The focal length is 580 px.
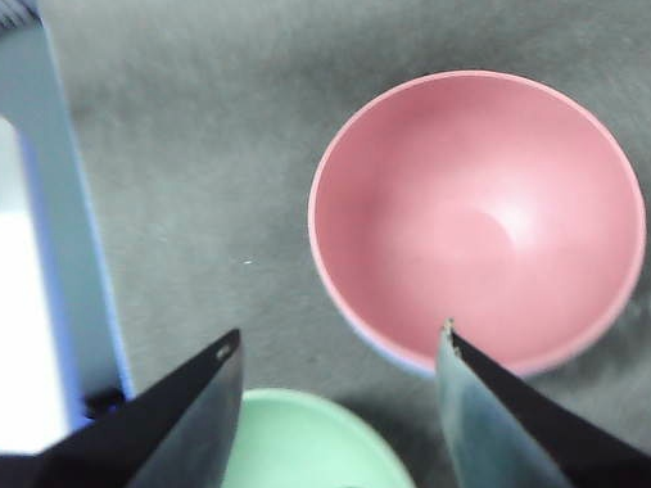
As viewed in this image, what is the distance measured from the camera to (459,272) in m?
0.33

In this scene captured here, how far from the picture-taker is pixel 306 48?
0.41 metres

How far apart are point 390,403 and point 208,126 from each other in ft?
0.73

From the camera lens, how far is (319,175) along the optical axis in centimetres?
26.7

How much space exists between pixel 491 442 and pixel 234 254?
28.6 centimetres

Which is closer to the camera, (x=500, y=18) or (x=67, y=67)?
(x=500, y=18)

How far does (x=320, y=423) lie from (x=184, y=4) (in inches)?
12.92

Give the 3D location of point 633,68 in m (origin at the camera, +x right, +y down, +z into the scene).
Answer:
(0.198, -0.113, 0.366)

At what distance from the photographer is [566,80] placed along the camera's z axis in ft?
1.22

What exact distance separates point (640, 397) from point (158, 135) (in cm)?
33.9

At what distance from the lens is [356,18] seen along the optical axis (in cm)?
41.2

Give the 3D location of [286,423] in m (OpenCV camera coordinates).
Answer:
(-0.019, 0.090, 0.292)

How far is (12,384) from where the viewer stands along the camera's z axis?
0.36 meters

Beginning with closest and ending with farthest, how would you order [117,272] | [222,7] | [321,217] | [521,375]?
[321,217], [521,375], [117,272], [222,7]

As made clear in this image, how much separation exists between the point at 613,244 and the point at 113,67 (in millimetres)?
358

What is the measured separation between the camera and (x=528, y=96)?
0.922 feet

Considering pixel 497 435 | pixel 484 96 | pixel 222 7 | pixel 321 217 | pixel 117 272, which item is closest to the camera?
pixel 497 435

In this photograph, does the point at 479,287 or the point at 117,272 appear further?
the point at 117,272

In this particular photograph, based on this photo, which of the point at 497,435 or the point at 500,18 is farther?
the point at 500,18

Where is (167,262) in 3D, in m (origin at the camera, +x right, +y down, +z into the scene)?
(-0.101, 0.012, 0.374)

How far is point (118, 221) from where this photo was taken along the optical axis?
0.39m

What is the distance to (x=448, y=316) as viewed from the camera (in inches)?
12.60

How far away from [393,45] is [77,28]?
0.24 metres
